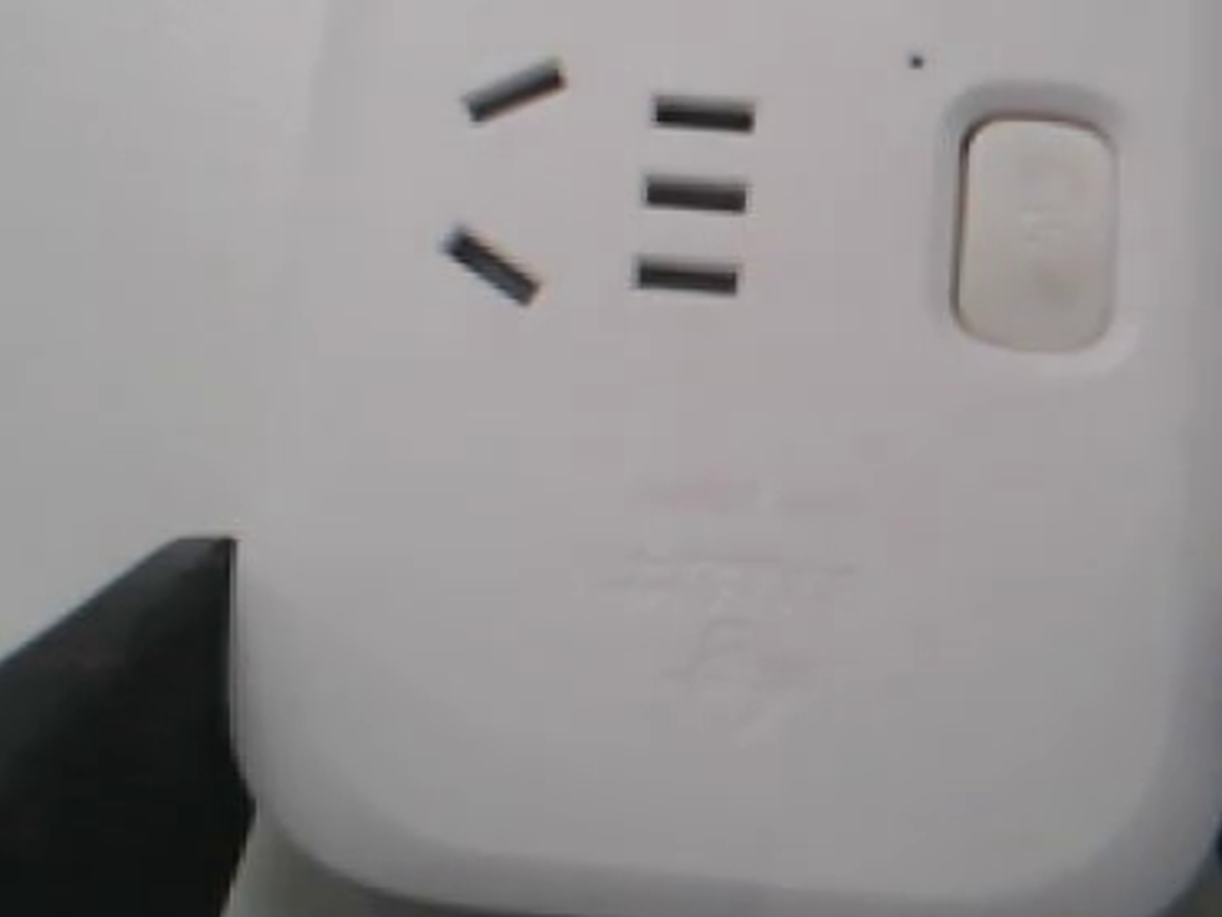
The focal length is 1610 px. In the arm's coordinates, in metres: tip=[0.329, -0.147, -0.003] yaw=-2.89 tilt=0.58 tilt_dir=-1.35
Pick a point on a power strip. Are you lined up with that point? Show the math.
Power strip: pixel (747, 530)
Where the gripper would land: (745, 716)
Error right in the picture ≈ 0.000 m
Error up in the picture ≈ 0.013 m
Picture right, in the arm's axes = (cos(yaw), sin(yaw)) = (cos(-2.89), sin(-2.89)) = (-0.969, -0.249)
Picture up, in the arm's axes = (-sin(yaw), cos(yaw)) = (0.249, -0.969)
Move = error right * picture right + error up * picture up = 0.000 * (-0.969, -0.249) + 0.013 * (0.249, -0.969) = (0.003, -0.013) m
Target = tip + move = (0.329, -0.147) + (0.003, -0.013) = (0.332, -0.160) m
Length of the move = sqrt(0.003^2 + (-0.013)^2) = 0.013 m
Lined up (within 0.02 m)? 0.013 < 0.02, so yes
